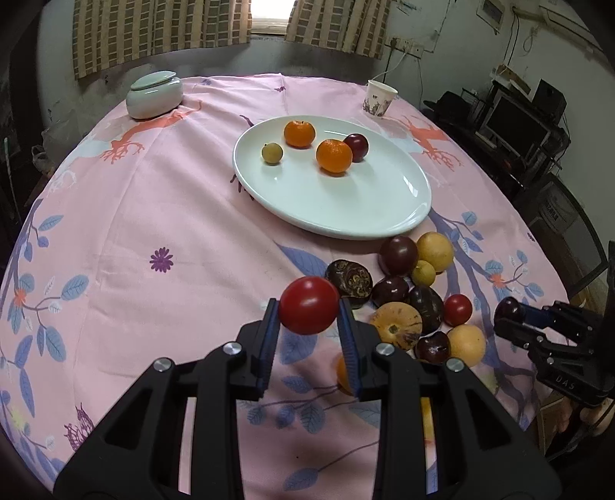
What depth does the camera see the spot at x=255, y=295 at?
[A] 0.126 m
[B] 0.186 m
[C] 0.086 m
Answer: B
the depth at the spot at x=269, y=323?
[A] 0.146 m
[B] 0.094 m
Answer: B
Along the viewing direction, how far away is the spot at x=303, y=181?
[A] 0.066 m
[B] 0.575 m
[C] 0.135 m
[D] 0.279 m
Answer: D
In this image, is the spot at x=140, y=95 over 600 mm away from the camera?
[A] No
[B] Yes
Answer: A
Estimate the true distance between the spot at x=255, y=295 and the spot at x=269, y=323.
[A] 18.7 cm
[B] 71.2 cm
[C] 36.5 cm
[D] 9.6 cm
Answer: D
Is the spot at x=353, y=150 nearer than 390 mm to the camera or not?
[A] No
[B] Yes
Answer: B
